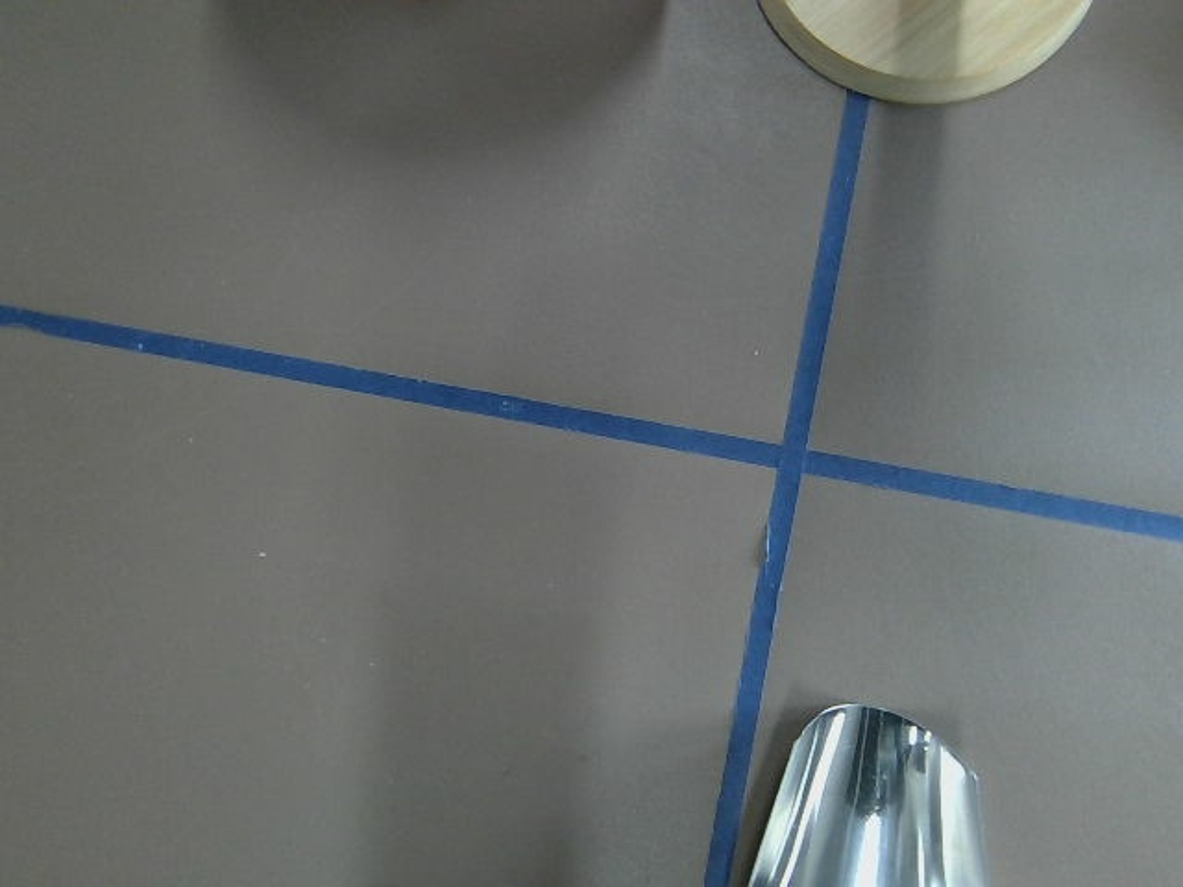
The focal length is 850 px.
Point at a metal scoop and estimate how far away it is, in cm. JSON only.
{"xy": [877, 802], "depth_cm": 33.6}
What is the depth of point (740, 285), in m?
0.36
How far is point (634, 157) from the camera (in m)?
0.37
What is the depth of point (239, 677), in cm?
36.5
